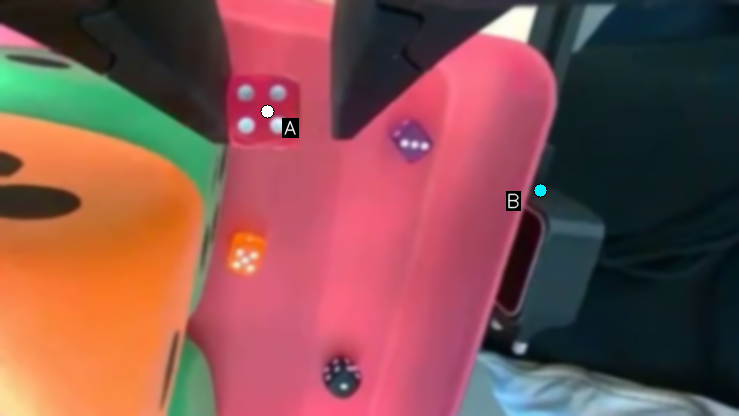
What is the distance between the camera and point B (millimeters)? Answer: 205 mm.
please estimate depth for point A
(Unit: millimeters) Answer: 103 mm.
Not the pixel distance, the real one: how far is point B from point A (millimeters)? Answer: 133 mm.
